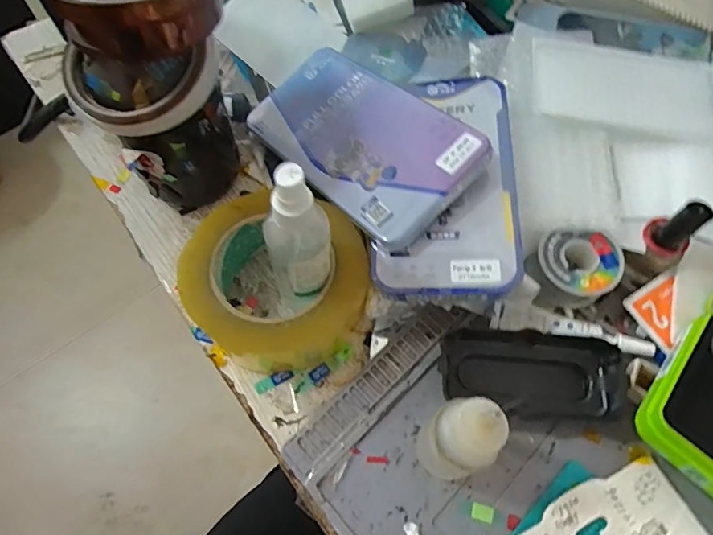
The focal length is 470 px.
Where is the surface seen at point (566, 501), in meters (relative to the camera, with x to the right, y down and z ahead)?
(0.120, 0.134, 0.282)

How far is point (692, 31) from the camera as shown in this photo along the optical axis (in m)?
0.379

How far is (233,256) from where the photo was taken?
13.48 inches

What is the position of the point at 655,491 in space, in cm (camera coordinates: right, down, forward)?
(17.5, 13.1, 29.0)

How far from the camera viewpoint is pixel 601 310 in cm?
34.4

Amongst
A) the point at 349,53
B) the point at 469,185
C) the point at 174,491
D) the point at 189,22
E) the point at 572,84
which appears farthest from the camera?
the point at 174,491

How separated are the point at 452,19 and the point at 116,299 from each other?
0.998m

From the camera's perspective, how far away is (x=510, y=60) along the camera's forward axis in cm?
37.8

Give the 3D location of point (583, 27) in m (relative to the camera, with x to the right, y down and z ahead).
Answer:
(0.184, -0.194, 0.379)

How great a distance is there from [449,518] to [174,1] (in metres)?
0.338

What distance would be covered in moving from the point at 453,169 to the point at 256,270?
164mm

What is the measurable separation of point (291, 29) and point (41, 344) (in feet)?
3.306

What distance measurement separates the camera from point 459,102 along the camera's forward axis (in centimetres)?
35.6

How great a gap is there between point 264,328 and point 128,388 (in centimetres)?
86.8

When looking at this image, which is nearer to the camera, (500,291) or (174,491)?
(500,291)

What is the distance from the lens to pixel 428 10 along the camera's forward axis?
41.9cm

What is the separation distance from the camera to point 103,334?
1070mm

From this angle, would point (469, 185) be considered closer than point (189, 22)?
No

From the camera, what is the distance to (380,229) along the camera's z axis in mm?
306

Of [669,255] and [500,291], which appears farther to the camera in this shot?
[669,255]

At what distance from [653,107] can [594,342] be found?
0.189 metres

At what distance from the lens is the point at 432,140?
1.045 feet

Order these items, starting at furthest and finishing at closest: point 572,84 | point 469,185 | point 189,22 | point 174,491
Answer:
point 174,491
point 572,84
point 469,185
point 189,22
